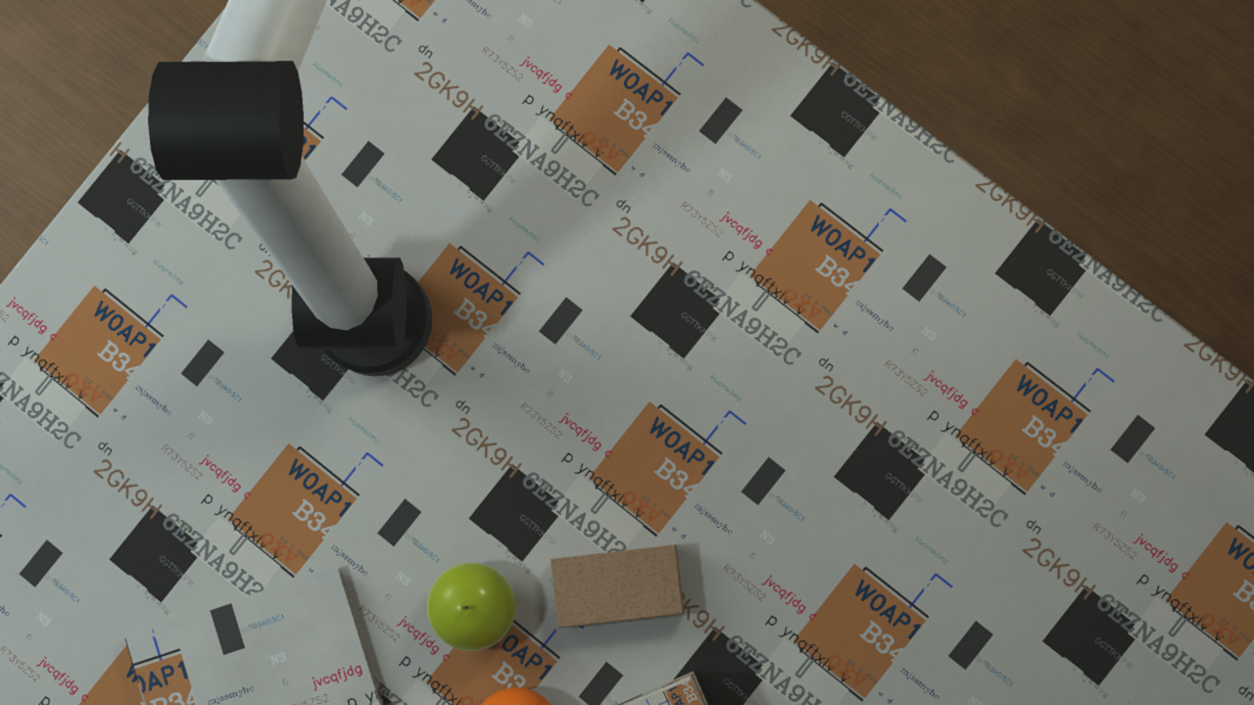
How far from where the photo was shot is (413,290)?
1562mm

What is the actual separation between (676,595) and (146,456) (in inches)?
15.33

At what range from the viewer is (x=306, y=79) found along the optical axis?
5.302 feet

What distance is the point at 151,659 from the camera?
1.57 metres

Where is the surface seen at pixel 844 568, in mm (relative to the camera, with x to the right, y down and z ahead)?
(150, 150, 1562)

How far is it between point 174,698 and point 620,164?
48.6 cm

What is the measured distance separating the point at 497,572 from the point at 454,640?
0.181 ft

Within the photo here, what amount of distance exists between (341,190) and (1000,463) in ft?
1.65

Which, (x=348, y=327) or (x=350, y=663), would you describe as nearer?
(x=348, y=327)

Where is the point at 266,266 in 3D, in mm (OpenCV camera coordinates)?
(-256, -61, 1605)

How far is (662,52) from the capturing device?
5.259 ft

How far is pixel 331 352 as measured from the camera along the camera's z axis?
1.56 m

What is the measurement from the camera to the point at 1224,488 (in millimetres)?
1552

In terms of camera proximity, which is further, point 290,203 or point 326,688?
point 326,688

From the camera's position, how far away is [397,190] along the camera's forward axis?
1.60 meters

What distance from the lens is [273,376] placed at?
1.60 m

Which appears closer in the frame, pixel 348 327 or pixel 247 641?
pixel 348 327
